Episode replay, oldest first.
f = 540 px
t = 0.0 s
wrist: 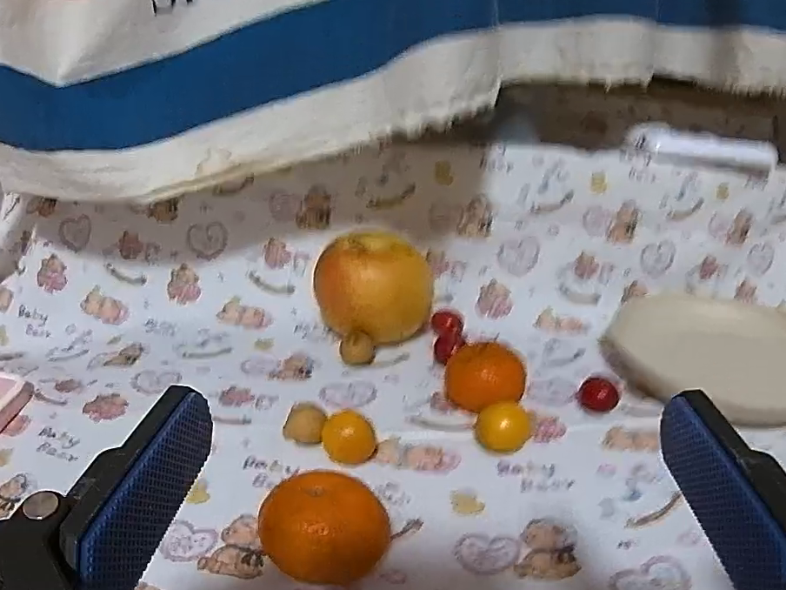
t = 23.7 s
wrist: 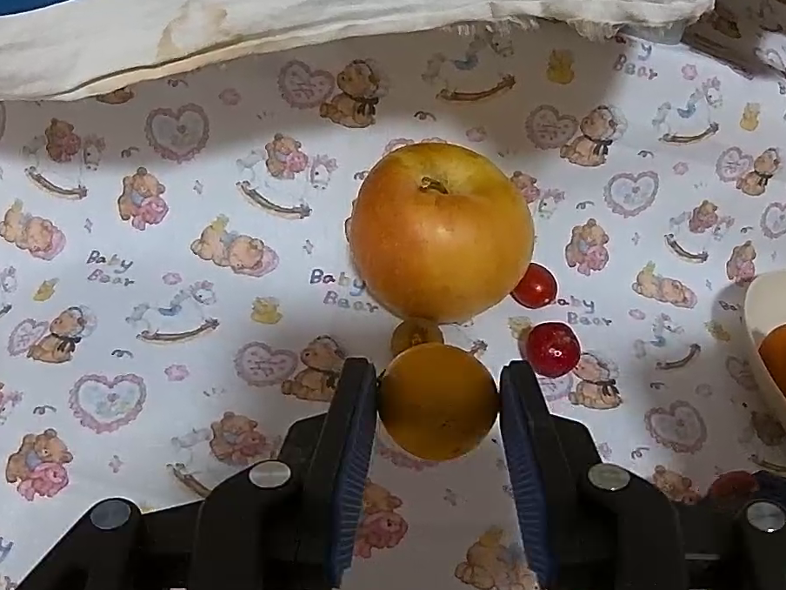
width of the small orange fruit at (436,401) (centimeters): 2.8
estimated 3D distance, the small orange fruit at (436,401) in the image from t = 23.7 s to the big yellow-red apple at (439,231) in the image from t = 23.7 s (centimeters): 11.1
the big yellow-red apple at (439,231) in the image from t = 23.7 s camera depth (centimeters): 22.0
